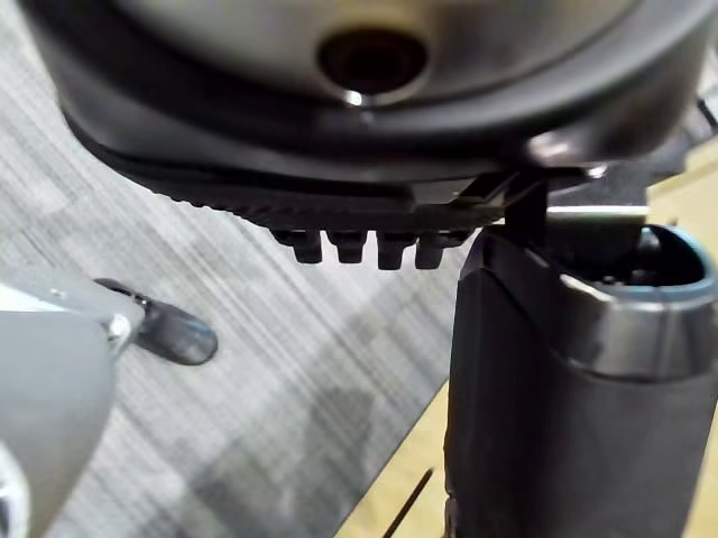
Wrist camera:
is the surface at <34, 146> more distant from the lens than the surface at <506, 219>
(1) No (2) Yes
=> 2
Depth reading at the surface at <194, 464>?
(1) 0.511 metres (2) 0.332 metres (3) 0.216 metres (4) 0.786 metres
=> 1
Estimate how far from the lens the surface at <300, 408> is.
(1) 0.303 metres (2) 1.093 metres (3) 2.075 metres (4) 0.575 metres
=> 4
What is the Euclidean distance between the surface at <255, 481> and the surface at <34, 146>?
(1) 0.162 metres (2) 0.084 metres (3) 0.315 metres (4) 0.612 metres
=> 4
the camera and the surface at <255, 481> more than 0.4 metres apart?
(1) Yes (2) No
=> 1
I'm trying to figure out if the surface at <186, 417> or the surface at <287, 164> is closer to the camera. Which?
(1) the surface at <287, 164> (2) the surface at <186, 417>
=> 1
